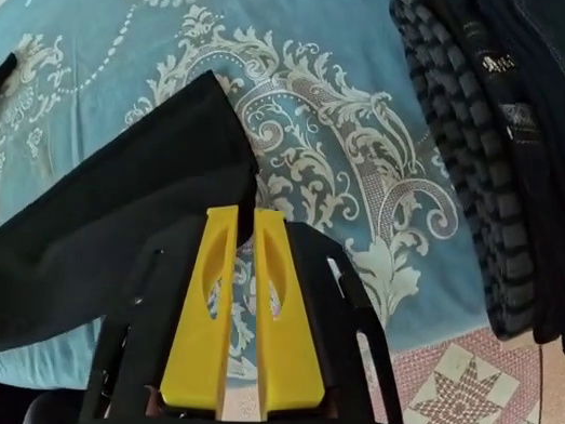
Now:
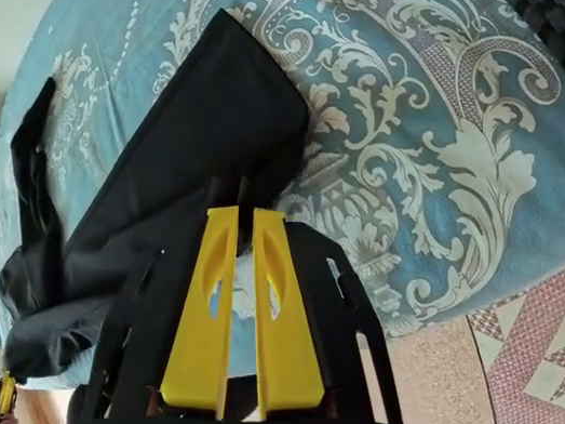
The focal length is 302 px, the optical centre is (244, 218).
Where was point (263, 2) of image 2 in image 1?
[250, 84]
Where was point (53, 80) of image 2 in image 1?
[15, 58]
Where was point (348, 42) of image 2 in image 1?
[310, 150]
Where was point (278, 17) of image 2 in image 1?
[259, 103]
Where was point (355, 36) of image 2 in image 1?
[318, 147]
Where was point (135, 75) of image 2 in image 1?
[109, 95]
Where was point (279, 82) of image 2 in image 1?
[245, 159]
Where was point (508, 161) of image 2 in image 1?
[401, 272]
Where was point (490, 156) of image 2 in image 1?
[390, 266]
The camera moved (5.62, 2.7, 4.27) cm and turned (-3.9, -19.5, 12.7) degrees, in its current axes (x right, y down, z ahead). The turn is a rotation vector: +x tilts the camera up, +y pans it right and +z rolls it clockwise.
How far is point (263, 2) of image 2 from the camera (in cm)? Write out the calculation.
Match in image 1: (250, 84)
Lens distortion: too large to triangulate
Estimated depth ≈ 24.3 cm
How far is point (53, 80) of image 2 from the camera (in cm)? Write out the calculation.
Match in image 1: (15, 58)
Lens distortion: too large to triangulate
Estimated depth ≈ 51.4 cm
